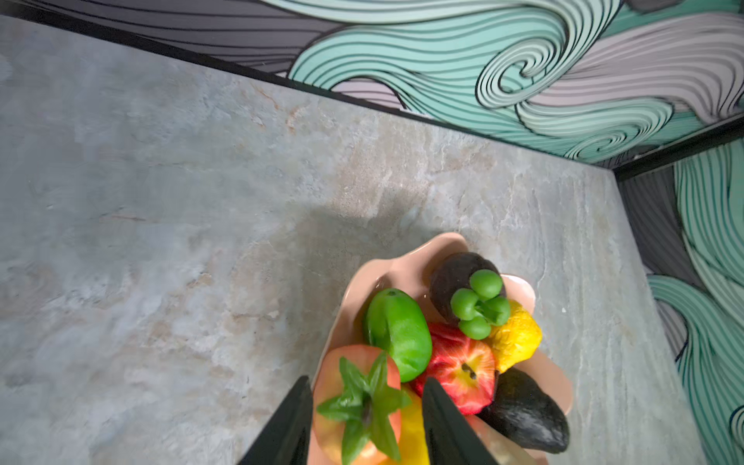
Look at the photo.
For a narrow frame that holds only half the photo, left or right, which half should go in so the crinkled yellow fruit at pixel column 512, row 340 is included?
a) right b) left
a) right
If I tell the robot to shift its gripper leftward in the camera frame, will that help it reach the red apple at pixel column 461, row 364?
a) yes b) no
b) no
